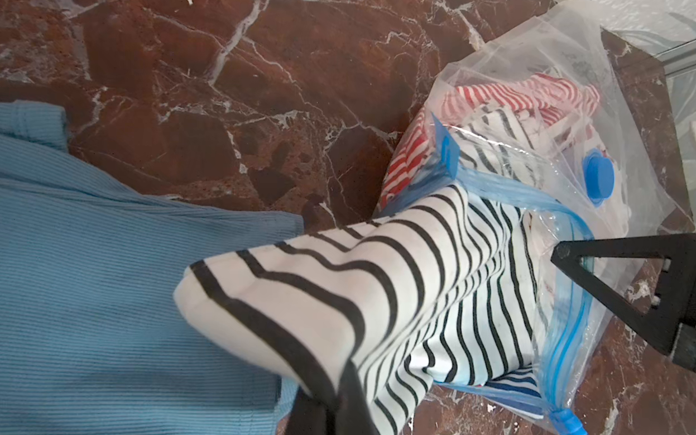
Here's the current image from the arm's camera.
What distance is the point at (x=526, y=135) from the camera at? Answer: 28.4 centimeters
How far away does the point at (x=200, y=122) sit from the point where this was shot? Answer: 22.7 centimeters
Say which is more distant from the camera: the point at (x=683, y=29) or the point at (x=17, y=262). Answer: The point at (x=683, y=29)
